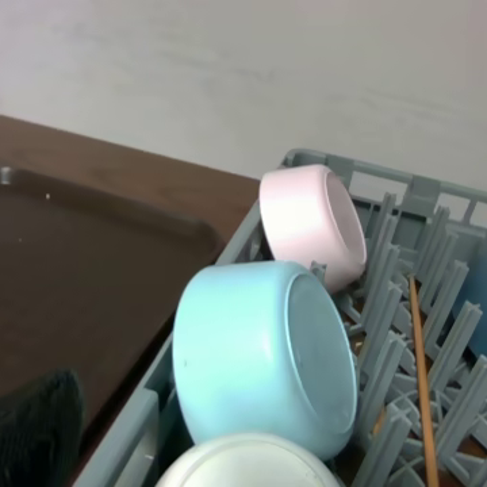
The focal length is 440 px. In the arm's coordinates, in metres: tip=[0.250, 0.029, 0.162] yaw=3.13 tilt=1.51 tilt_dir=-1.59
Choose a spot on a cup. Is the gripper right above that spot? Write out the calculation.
Cup: at (248, 464)
Going straight down, the gripper lands: below the image
Gap right in the image ≈ -0.005 m
Gap up in the image ≈ 0.020 m
Image right, in the arm's axes = (cos(yaw), sin(yaw)) = (cos(3.13), sin(3.13)) = (-1.000, 0.012)
Image up, in the arm's axes = (-sin(yaw), cos(yaw)) = (-0.012, -1.000)
Move = gap right × image right + gap up × image up = -0.005 × (-1.000, 0.012) + 0.020 × (-0.012, -1.000) = (0.005, -0.020) m
Goal = tip + move = (0.250, 0.029) + (0.005, -0.020) = (0.255, 0.009) m
Length of the move = √(0.005² + (-0.020)²) = 0.021 m
Lined up (within 0.02 m)? 0.021 ≥ 0.02, so no
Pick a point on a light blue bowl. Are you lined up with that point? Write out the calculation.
Light blue bowl: at (261, 352)
Going straight down, the gripper lands: below the image
Gap right in the image ≈ -0.005 m
Gap up in the image ≈ 0.072 m
Image right, in the arm's axes = (cos(yaw), sin(yaw)) = (cos(3.13), sin(3.13)) = (-1.000, 0.012)
Image up, in the arm's axes = (-sin(yaw), cos(yaw)) = (-0.012, -1.000)
Move = gap right × image right + gap up × image up = -0.005 × (-1.000, 0.012) + 0.072 × (-0.012, -1.000) = (0.004, -0.072) m
Goal = tip + move = (0.250, 0.029) + (0.004, -0.072) = (0.254, -0.043) m
Length of the move = √(0.004² + (-0.072)²) = 0.072 m
Lined up (within 0.02 m)? 0.072 ≥ 0.02, so no
